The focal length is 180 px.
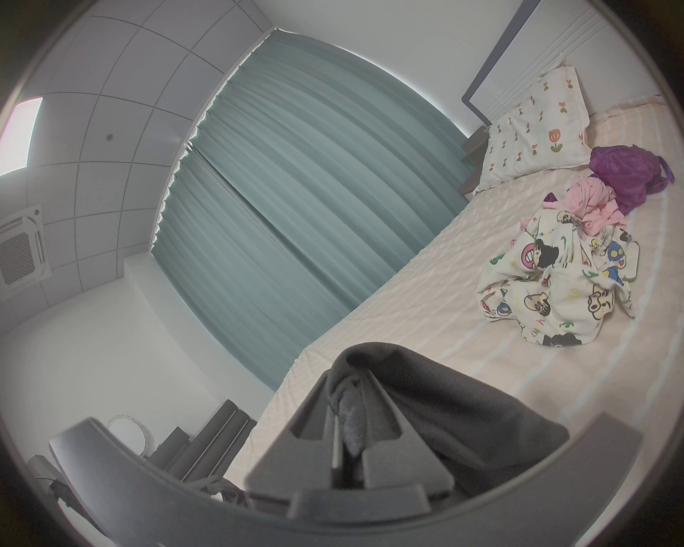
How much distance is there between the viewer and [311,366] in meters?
0.929

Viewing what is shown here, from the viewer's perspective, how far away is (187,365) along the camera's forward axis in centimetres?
171.1

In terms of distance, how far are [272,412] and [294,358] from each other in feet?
3.876

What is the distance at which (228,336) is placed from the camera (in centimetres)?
200.8

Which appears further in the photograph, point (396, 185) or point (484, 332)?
point (396, 185)

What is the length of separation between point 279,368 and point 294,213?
5.688 ft

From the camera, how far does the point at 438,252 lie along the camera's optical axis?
76.5 cm

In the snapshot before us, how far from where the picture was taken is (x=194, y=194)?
1592 millimetres

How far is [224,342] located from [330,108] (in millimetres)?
2767

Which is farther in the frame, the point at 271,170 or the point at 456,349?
the point at 271,170

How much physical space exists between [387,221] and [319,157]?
73.1cm

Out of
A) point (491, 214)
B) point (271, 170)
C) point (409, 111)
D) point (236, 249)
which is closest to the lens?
point (491, 214)

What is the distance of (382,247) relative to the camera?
138.7 cm

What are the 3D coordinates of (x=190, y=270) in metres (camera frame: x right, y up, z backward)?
(-1.839, 0.042, -1.871)

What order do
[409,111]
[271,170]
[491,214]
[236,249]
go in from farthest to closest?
[236,249] > [271,170] > [409,111] > [491,214]

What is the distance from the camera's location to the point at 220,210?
157.6cm

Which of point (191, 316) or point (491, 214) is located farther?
point (191, 316)

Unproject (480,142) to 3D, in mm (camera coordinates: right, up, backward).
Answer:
(882, 834, -842)

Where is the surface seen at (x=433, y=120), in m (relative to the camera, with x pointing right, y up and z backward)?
(0.692, 1.162, -1.055)

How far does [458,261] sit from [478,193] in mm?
576

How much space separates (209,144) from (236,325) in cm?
200.3

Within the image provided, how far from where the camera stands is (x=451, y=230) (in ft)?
2.676

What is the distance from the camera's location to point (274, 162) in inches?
53.45
